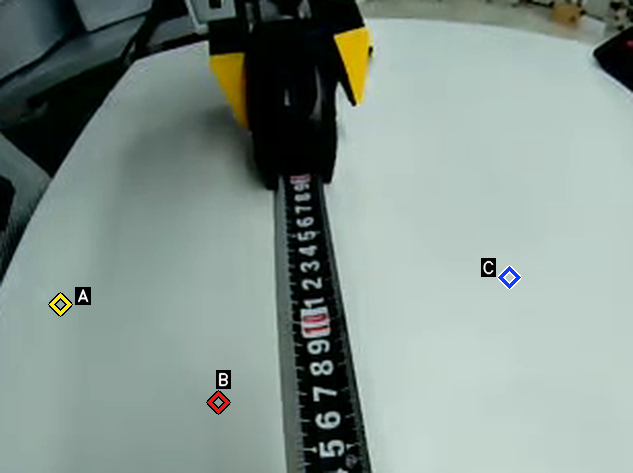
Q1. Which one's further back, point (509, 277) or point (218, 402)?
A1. point (509, 277)

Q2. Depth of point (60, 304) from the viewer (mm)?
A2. 203 millimetres

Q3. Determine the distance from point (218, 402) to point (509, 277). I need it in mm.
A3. 134 millimetres

